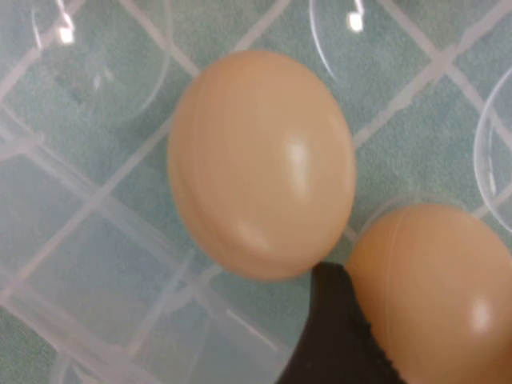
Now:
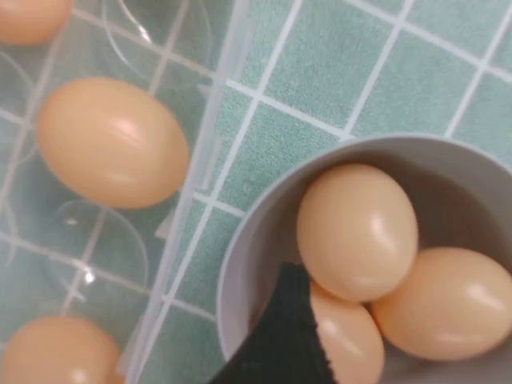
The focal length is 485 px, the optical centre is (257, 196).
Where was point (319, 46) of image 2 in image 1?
out of view
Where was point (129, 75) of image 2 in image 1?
out of view
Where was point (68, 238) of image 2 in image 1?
out of view
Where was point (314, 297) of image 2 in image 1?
on the gripper
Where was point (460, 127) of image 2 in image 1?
out of view
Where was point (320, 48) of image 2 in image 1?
out of view
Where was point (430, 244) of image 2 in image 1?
out of view
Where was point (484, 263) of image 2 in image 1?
out of view
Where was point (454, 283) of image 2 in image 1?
out of view
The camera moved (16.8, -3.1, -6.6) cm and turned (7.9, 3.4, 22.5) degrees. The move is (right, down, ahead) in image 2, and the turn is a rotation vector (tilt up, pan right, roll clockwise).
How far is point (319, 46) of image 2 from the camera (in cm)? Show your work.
Same point in image 1: out of view, so can't triangulate
Estimated depth ≈ 19.7 cm
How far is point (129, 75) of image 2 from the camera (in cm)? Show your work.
Same point in image 1: out of view, so can't triangulate
Estimated depth ≈ 19.5 cm
